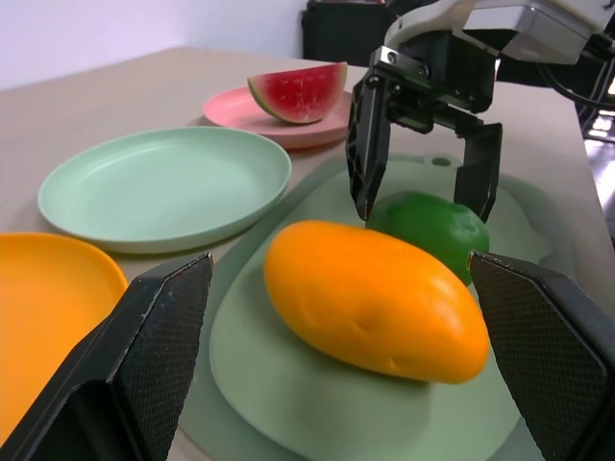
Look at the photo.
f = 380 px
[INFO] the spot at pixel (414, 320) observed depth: 14.4 cm
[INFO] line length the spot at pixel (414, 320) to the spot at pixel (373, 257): 3.1 cm
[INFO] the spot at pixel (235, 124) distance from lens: 44.3 cm
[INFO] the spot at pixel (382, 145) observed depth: 19.2 cm
